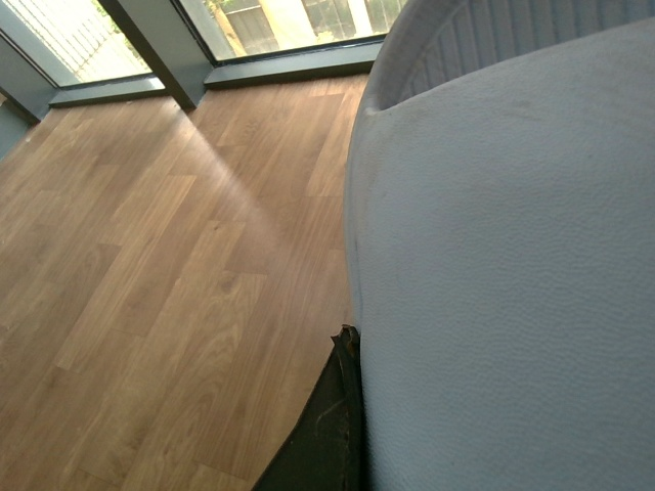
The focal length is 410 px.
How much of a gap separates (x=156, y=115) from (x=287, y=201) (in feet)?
2.671

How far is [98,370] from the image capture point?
86.8cm

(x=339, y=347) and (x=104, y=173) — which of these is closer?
(x=339, y=347)

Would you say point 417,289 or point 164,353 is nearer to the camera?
point 417,289

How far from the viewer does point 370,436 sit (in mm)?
72

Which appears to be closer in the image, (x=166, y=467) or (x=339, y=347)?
(x=339, y=347)

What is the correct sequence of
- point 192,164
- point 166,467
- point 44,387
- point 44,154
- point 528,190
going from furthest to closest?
point 44,154 > point 192,164 > point 44,387 > point 166,467 > point 528,190

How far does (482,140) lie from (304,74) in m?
1.228

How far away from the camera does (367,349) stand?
7.8 centimetres

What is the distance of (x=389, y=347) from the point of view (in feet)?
0.244

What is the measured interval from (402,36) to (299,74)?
120.0cm

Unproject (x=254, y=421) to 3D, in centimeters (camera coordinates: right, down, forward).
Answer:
(-11.9, 28.0, 66.4)

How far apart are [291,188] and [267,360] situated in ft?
1.354

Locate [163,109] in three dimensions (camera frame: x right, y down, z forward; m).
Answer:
(-0.585, -0.503, 1.449)

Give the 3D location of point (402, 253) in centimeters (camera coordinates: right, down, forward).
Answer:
(1.4, 0.0, 7.5)

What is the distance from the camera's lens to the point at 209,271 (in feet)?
2.969

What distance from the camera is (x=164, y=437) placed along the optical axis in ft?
2.345

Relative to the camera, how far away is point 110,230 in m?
1.151

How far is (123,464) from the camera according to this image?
2.350 ft

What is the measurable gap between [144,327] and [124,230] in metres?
0.364

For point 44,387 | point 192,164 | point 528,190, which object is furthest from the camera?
point 192,164

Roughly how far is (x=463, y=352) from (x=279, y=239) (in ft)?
2.690

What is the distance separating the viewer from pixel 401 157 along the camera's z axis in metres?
0.081
